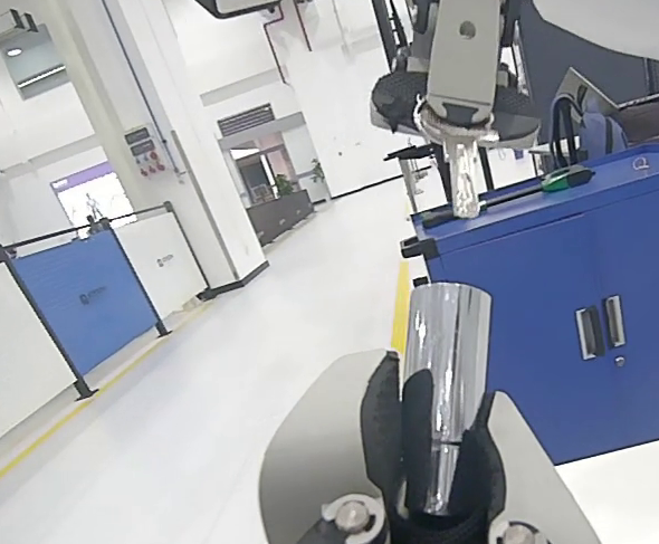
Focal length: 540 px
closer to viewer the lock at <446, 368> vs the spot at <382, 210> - the lock at <446, 368>
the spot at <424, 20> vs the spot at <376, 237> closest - the spot at <424, 20>
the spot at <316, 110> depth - 7.43m
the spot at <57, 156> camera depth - 6.43m
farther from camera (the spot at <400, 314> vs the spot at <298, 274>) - the spot at <298, 274>
